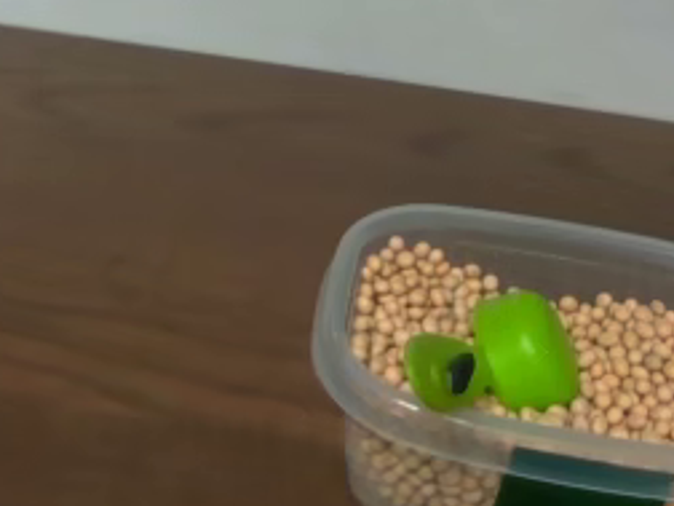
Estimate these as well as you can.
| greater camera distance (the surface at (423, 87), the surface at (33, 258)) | The surface at (423, 87). |
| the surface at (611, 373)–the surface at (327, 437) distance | 10 centimetres. |
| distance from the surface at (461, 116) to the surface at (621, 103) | 12 centimetres. |
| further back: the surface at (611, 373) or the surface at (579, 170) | The surface at (579, 170). |
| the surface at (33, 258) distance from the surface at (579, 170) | 31 centimetres. |
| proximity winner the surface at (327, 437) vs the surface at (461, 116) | The surface at (327, 437). |
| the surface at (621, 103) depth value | 59 centimetres. |
